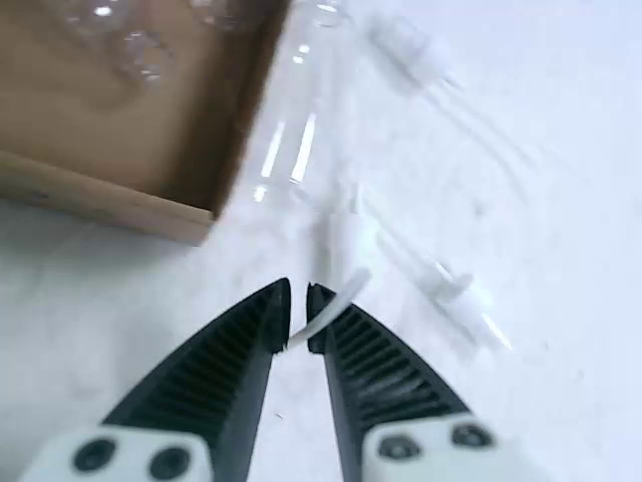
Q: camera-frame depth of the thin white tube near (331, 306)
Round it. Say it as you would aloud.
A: Twelve centimetres.
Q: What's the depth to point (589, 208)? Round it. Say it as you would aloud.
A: Twenty-eight centimetres.
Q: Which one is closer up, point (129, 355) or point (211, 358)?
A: Point (211, 358).
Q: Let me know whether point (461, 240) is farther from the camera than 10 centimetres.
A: Yes.
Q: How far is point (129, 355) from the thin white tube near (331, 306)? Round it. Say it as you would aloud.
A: Twelve centimetres.
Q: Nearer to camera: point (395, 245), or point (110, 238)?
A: Point (110, 238).
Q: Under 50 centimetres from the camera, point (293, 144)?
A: Yes.
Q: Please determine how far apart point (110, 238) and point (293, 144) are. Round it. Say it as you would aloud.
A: Nine centimetres.
